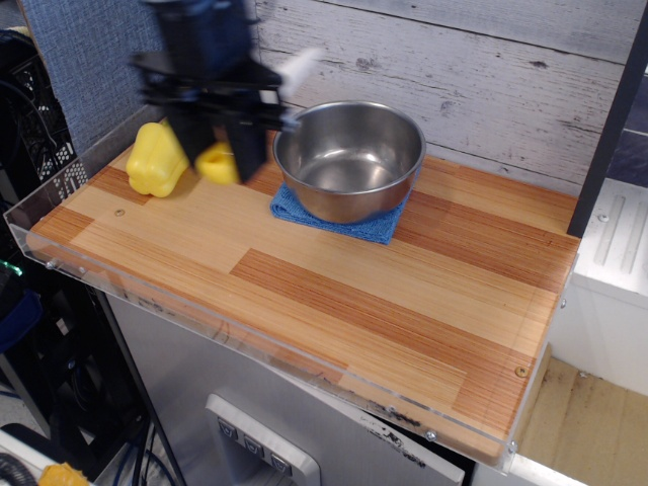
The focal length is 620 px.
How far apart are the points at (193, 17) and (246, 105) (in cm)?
5.1
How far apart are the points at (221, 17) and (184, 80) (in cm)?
3.9
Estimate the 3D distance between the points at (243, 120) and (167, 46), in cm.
5.6
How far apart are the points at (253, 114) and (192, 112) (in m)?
0.052
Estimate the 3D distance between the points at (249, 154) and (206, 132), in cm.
5.0
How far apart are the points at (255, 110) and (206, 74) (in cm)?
3.2
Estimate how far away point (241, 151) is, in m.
0.349
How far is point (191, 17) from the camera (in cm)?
30.7
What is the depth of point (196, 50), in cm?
31.9
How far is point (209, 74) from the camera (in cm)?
32.8
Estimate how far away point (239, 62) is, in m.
0.340
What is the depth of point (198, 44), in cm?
31.6
